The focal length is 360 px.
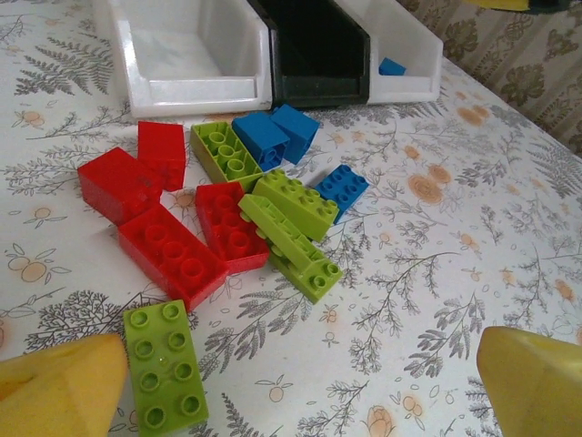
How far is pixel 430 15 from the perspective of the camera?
673 millimetres

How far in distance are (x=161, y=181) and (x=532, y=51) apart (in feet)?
2.102

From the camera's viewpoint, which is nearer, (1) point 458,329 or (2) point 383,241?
(1) point 458,329

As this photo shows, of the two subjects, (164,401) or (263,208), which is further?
(263,208)

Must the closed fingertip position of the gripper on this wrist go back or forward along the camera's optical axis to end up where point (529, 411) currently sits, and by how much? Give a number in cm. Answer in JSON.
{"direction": "back", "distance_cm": 1.9}

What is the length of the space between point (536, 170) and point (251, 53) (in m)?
0.407

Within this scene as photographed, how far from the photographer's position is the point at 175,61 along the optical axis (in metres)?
0.365

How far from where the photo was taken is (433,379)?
0.786 ft

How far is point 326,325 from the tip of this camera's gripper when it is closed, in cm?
15.1

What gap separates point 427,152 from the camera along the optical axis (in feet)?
1.355

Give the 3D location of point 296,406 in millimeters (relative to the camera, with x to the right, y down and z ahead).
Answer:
(2, 108, 202)

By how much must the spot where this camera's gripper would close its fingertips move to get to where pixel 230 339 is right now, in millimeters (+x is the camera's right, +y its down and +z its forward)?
(-40, 38, 120)

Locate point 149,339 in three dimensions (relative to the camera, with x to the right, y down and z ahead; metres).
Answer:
(-0.074, 0.062, 0.181)

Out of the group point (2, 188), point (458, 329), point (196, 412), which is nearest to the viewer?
point (196, 412)

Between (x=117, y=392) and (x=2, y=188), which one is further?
(x=2, y=188)

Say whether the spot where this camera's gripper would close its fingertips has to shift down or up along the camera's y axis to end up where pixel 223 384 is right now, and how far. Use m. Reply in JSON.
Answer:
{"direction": "down", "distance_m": 0.058}

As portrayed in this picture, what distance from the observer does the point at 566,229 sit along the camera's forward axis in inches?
15.96

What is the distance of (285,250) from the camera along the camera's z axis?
220 millimetres

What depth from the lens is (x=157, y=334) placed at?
18.4 cm

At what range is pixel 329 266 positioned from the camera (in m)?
0.257

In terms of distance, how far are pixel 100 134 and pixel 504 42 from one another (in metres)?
0.650

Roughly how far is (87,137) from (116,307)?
144mm

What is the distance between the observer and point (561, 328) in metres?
0.307

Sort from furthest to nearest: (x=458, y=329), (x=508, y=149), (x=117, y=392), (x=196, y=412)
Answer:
(x=508, y=149)
(x=458, y=329)
(x=196, y=412)
(x=117, y=392)

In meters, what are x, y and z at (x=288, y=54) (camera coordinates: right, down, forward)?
(-0.007, -0.208, 0.445)

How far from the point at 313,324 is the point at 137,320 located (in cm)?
10.9

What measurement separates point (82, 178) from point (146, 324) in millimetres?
103
